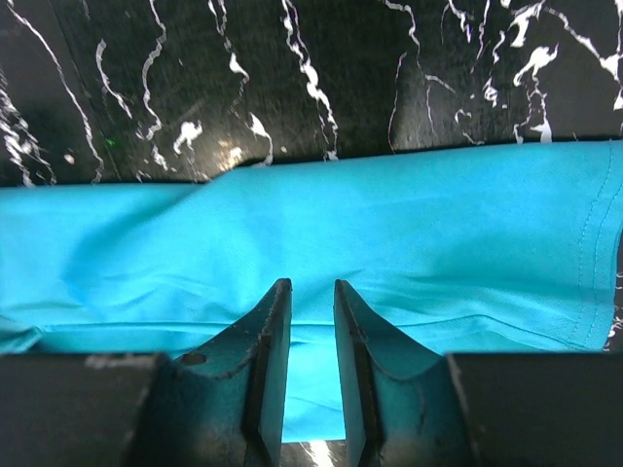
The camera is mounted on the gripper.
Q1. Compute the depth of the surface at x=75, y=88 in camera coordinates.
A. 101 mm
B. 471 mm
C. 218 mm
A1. C. 218 mm

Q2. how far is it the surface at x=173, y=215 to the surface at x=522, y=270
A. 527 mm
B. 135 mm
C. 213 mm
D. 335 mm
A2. C. 213 mm

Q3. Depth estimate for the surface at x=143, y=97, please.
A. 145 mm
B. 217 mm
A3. B. 217 mm

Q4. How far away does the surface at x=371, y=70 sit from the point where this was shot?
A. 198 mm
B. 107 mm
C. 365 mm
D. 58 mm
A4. A. 198 mm

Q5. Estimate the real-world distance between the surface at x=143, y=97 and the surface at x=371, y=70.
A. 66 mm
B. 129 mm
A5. B. 129 mm

